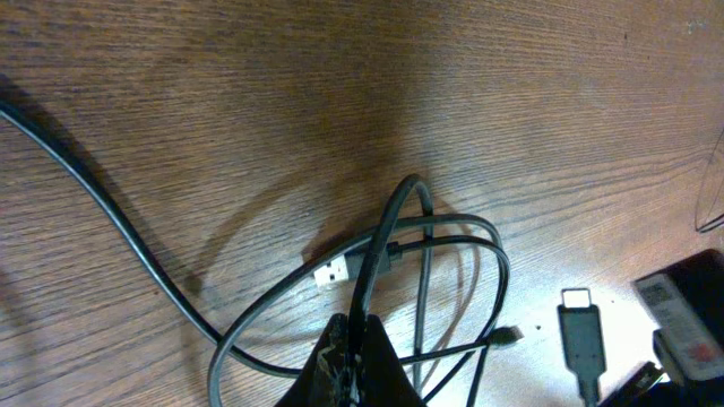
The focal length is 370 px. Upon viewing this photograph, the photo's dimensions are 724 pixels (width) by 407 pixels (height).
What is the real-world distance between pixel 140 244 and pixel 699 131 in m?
0.462

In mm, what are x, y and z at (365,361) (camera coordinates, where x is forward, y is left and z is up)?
(68, -1, -29)

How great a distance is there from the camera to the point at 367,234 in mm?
151

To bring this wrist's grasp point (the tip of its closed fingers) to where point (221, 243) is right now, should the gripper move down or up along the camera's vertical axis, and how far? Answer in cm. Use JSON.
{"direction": "up", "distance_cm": 2.1}

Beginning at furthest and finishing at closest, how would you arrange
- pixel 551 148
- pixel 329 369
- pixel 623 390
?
1. pixel 623 390
2. pixel 551 148
3. pixel 329 369

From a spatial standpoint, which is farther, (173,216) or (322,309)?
(322,309)

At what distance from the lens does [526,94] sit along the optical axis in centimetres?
18.4

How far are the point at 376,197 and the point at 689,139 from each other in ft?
1.178

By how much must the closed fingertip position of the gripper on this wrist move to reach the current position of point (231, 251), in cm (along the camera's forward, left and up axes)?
(2.7, 4.3, 1.8)

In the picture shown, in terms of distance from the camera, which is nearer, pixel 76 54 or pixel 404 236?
pixel 76 54

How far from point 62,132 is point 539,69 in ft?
0.638

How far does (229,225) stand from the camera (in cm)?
11.9

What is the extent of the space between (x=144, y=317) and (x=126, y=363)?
1.7 cm

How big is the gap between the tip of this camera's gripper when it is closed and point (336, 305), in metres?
0.063

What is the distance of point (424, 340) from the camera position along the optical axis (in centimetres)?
20.1

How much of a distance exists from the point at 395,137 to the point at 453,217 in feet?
0.174

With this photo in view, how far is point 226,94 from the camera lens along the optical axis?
0.350 ft

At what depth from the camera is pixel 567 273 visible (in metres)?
0.278

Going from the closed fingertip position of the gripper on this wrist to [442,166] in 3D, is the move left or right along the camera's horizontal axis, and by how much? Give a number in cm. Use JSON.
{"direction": "right", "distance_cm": 3.7}

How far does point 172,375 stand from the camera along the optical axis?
0.408 ft

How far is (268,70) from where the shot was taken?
11.1cm

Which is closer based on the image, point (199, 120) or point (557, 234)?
point (199, 120)

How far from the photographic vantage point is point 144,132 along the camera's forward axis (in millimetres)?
98

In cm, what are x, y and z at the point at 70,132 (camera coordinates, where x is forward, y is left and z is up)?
(8.9, 7.2, 1.8)

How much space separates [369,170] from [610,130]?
197mm

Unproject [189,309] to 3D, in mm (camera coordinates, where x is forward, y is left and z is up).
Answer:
(119, 56, -34)

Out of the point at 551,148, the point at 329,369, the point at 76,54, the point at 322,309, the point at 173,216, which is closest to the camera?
the point at 329,369
